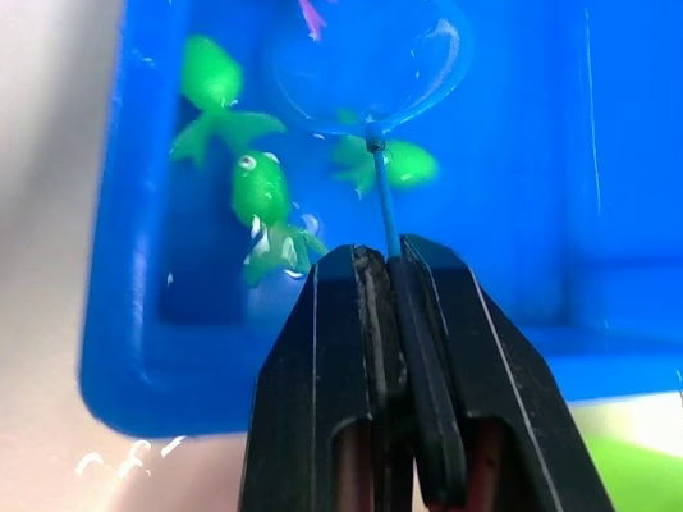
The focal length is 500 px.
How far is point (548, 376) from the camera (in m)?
0.062
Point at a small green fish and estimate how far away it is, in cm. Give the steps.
Pixel: (262, 206)
Edge pixels: (258, 151), (287, 269)
Apparent span = sqrt((287 - 258)**2 + (269 - 151)**2) = 122 px
Real span ~ 3.8 cm
Distance from the camera = focal length * real span / apparent span = 500 * 3.8 / 122 = 15.6 cm
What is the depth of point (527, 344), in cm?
6.5
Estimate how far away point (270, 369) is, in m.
0.062
